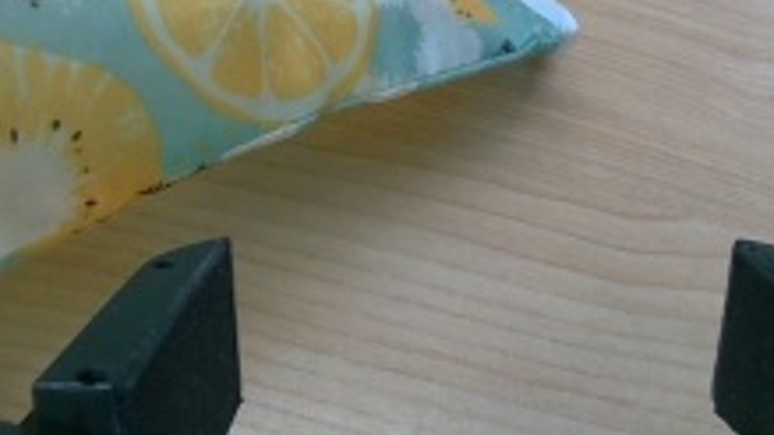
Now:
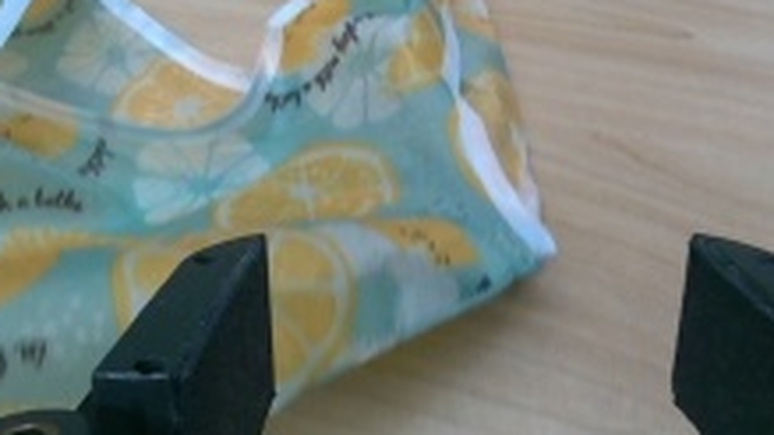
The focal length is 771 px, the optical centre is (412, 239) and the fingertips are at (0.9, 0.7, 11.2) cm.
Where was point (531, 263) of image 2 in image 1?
[554, 37]
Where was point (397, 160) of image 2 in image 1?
out of view
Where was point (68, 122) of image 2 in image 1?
out of view
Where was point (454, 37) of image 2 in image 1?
out of view
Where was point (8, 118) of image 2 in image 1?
out of view
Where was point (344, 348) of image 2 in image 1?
[366, 77]
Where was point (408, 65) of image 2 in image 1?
out of view
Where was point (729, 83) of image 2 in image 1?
out of view
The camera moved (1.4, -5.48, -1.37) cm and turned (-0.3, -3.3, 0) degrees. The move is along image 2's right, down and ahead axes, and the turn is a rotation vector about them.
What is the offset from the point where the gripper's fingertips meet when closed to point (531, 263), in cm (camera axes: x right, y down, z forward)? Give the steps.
Match in image 1: (554, 37)
Lens distortion: small
With the camera's turn undone = (554, 37) rotated by (0.3, 3.3, 0) degrees = (601, 30)
Shift in y = 30 - 263 = -233 px
Pixels from centre = 30 - 239 = -209 px
Depth = (focal length × move down - pixels from centre × move ahead) / shift = (771 × (-5.48) - (-209) × (-1.37)) / (-233) = (-4225.08 - 286.33) / (-233) = -4511.41 / (-233) = 19.4 cm
Right of the camera = (x - centre x) × depth / focal length = (531 - 412) × 19.4 / 771 = 3.0 cm
Down from the camera = (y - centre y) × depth / focal length = (263 - 239) × 19.4 / 771 = 0.6 cm
From the fingertips = (right, down, depth) - fingertips = (3.0, 0.6, 19.4) - (0.9, 0.7, 11.2) = (2.1, -0.1, 8.2) cm
Between the fingers? no
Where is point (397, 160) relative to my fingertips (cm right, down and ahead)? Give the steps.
Match in image 1: out of view, so can't triangulate
Estimated depth ≈ 22.1 cm
Right of the camera = (x - centre x) × depth / focal length = (397 - 412) × 22.1 / 771 = -0.4 cm
Down from the camera = (y - centre y) × depth / focal length = (160 - 239) × 22.1 / 771 = -2.3 cm
From the fingertips = (right, down, depth) - fingertips = (-0.4, -2.3, 22.1) - (0.9, 0.7, 11.2) = (-1.3, -3.0, 10.9) cm
Between the fingers? no
